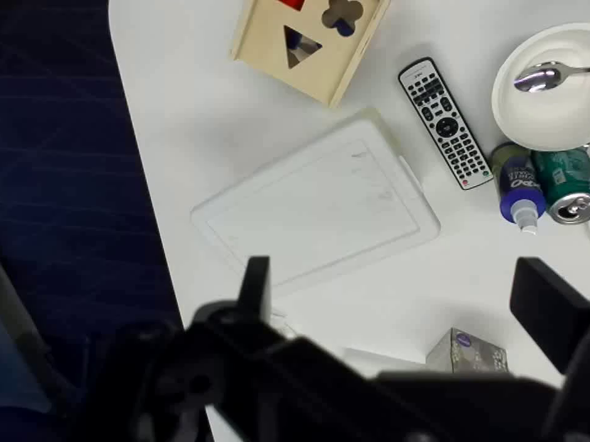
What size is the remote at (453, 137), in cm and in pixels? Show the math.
Real size ≈ 20.1 cm
Opposite edges: (412, 64), (480, 185)
Size in the image = √((480 − 412)² + (185 − 64)²) = 139 px
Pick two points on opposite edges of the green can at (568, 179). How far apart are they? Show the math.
Real size ≈ 9.4 cm
Opposite edges: (560, 151), (581, 223)
Size in the image = √((581 − 560)² + (223 − 151)²) = 75 px
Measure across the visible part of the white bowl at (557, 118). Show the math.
Real size ≈ 15.0 cm
Opposite edges: (544, 30), (584, 144)
Size in the image = √((584 − 544)² + (144 − 30)²) = 121 px
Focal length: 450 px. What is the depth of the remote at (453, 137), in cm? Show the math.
Distance = focal length × real size / size in the image = 450 × 20.1 / 139 = 65.1 cm
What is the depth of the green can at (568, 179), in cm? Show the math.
Distance = focal length × real size / size in the image = 450 × 9.4 / 75 = 56.4 cm
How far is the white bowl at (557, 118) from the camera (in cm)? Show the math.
Distance = focal length × real size / size in the image = 450 × 15.0 / 121 = 55.8 cm
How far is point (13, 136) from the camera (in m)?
1.771
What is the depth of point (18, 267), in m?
2.218
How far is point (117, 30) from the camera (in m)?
0.677
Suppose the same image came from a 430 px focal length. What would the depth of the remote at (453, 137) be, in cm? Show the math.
Distance = focal length × real size / size in the image = 430 × 20.1 / 139 = 62.2 cm
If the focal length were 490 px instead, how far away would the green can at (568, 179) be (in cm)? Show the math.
Distance = focal length × real size / size in the image = 490 × 9.4 / 75 = 61.4 cm
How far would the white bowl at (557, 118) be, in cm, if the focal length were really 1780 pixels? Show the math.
Distance = focal length × real size / size in the image = 1780 × 15.0 / 121 = 220.7 cm
